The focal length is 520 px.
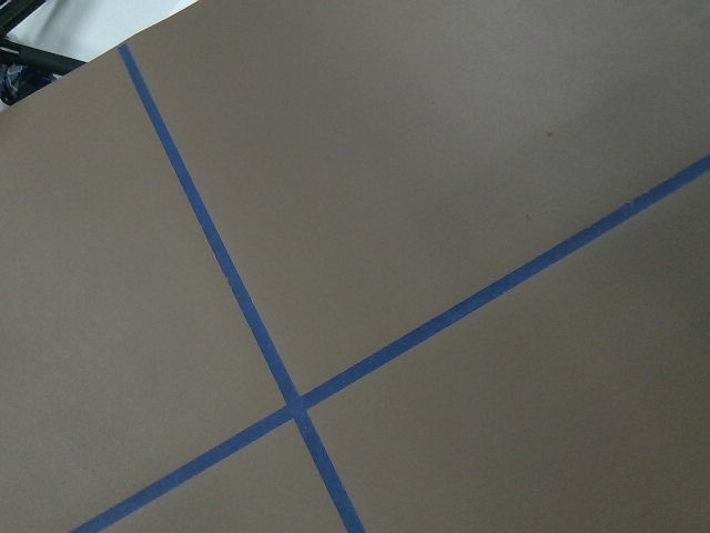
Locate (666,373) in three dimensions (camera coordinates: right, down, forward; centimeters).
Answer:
(18.9, 6.4, 31.4)

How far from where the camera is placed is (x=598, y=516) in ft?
0.963

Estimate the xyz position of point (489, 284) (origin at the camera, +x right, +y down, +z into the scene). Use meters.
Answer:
(0.092, 0.011, 0.353)

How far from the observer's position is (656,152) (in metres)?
0.365

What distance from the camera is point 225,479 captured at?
1.108 feet

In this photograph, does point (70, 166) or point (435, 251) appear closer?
point (435, 251)

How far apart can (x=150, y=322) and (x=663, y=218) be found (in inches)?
14.67

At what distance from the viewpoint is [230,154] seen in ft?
1.413

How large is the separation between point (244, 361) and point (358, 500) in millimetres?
121

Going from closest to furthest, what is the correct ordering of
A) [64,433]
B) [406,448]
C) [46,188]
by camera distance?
1. [406,448]
2. [64,433]
3. [46,188]

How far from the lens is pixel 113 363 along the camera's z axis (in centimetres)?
38.1

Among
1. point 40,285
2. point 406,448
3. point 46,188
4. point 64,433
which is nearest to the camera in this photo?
point 406,448

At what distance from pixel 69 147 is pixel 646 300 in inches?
19.02

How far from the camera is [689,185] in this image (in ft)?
1.157

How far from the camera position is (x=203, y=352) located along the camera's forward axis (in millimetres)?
372

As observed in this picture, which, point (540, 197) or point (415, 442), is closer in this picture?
point (415, 442)

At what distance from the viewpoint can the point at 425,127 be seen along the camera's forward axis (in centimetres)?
40.7

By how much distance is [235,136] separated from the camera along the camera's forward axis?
43.7 centimetres

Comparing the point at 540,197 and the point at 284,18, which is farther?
the point at 284,18

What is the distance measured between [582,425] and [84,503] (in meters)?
0.329

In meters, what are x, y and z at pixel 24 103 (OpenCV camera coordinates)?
(-0.319, -0.160, 0.495)

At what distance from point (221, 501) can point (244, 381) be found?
0.253ft

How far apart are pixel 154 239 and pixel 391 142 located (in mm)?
204
